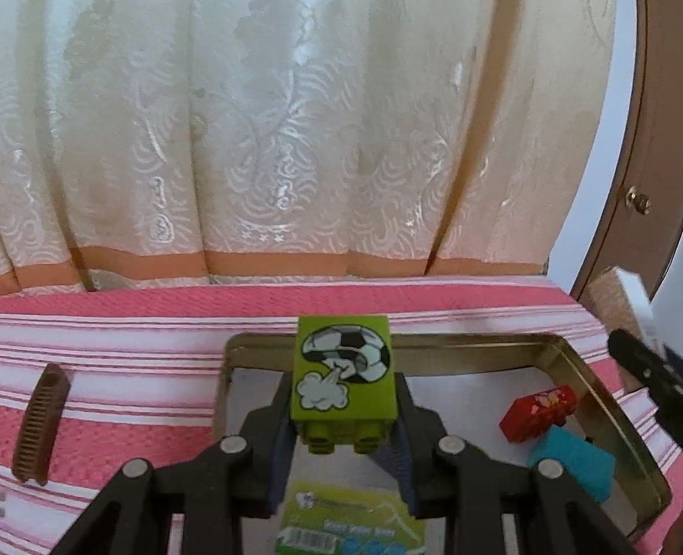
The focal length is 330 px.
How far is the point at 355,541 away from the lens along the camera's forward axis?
4.55 inches

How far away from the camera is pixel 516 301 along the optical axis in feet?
1.358

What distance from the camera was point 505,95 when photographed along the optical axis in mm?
287

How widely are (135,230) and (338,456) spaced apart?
0.276 metres

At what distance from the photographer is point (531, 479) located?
0.061 m

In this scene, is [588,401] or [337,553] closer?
[337,553]

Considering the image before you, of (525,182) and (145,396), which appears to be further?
(525,182)

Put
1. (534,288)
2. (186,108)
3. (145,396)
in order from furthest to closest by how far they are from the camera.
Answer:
(534,288) > (186,108) > (145,396)

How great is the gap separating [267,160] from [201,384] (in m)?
0.202

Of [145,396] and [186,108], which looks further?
[186,108]

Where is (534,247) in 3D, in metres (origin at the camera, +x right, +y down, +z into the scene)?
(0.307, -0.052, 0.464)

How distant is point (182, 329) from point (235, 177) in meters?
0.148

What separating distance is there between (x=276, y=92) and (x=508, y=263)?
408 mm

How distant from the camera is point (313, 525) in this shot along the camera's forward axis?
0.120m

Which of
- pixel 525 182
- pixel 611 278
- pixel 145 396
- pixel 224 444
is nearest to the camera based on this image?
pixel 224 444

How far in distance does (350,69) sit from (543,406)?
0.317 m

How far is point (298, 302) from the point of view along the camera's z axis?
33.3 centimetres

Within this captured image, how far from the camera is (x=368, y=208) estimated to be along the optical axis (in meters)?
0.362

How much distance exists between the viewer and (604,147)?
48.4cm

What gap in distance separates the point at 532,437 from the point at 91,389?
342mm

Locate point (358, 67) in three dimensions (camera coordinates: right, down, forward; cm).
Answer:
(1.5, -18.9, 25.6)

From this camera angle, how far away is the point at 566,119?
328mm

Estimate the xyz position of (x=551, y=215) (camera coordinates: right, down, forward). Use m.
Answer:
(0.320, -0.100, 0.427)
